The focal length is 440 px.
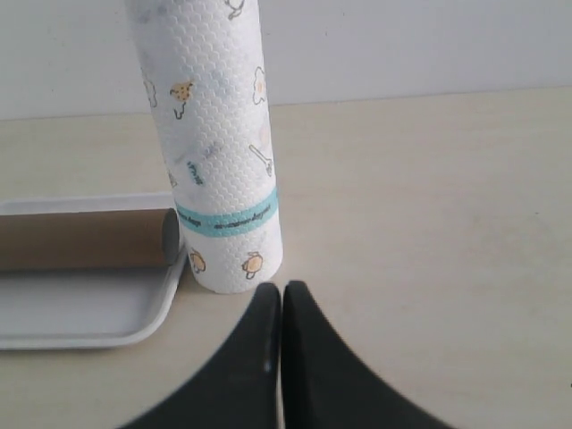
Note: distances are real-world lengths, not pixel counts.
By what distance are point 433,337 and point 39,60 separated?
2.179 ft

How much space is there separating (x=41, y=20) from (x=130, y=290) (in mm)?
470

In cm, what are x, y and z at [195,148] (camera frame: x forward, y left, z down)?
(29.4, 6.0, -3.2)

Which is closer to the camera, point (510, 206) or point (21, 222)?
point (21, 222)

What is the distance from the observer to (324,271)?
14.74 inches

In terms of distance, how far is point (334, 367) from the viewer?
77mm

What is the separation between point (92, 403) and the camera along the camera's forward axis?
0.296m

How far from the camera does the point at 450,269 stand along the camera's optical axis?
36.1 centimetres

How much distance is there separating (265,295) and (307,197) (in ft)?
1.195

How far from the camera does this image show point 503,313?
1.054ft

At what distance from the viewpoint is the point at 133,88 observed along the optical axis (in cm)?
68.3

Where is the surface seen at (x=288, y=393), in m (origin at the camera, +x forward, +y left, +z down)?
(0.096, -0.001, 0.043)

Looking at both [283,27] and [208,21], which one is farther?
[283,27]

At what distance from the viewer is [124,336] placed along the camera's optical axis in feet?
1.073

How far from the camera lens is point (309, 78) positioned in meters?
0.654

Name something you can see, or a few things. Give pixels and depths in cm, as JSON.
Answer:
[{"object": "roll", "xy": [214, 144], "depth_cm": 29.2}]

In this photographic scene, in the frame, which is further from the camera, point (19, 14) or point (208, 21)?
point (19, 14)

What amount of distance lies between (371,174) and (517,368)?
25.3 centimetres
